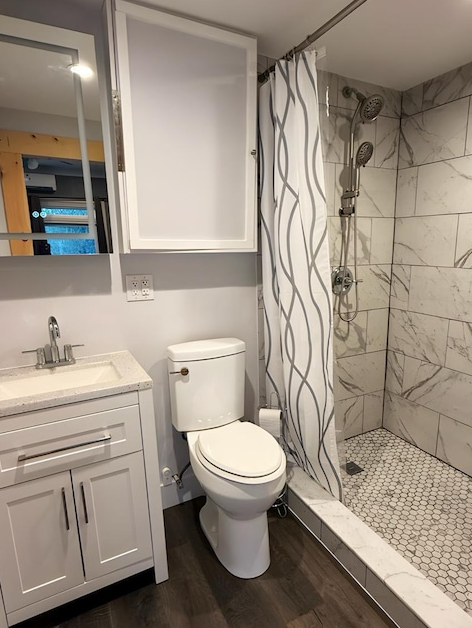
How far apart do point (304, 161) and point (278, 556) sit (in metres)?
1.80

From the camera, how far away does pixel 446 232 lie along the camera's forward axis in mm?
2093

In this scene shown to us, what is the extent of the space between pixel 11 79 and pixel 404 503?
258cm

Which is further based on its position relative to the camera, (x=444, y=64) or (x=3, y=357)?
(x=444, y=64)

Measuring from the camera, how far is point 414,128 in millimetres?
2249

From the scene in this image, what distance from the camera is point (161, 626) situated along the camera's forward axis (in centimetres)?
141

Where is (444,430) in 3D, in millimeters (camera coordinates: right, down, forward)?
(1289, 721, 2184)

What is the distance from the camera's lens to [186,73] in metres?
1.66

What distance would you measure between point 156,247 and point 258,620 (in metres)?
1.56

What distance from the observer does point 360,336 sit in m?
2.45

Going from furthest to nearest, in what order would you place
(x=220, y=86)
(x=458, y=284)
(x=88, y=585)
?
(x=458, y=284)
(x=220, y=86)
(x=88, y=585)

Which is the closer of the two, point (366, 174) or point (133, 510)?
point (133, 510)

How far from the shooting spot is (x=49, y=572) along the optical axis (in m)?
1.39

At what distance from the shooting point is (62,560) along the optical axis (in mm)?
1401

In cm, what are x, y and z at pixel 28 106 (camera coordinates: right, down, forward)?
(-79, -79, 154)

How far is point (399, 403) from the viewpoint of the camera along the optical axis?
98.0 inches

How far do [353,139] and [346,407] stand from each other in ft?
5.52

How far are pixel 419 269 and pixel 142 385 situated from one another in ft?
5.96

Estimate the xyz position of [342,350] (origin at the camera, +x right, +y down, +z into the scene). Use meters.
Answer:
(0.71, 0.24, 2.40)

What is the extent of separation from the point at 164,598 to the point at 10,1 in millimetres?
2392

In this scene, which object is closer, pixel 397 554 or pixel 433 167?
pixel 397 554

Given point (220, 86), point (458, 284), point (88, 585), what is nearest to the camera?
point (88, 585)

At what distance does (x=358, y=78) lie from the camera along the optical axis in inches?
85.4
